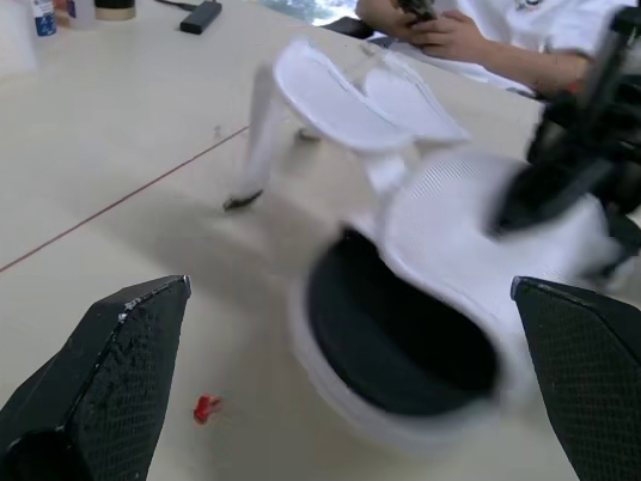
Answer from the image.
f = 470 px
Query: Depth to the person at (x=524, y=18), please. Roughly is fine.
Result: 90 centimeters
Query: How far does the point at (x=537, y=139) lie from the point of view of this shot? Roughly is fine.
Result: 24 centimeters
Query: Of the two, the point at (x=543, y=176) and the point at (x=401, y=20), which one is farther back?
Result: the point at (x=401, y=20)
Query: Find the real distance, not the image one, between the person at (x=524, y=18) and the point at (x=594, y=107). Roughly is fine.
Result: 82 centimeters
Query: Does the gap between the lens and the point at (x=594, y=107) exceed 8.4 centimeters? Yes or no?
Result: yes
Query: Any idea how far the point at (x=537, y=139) is from the point at (x=481, y=16)? Roughly is fine.
Result: 80 centimeters
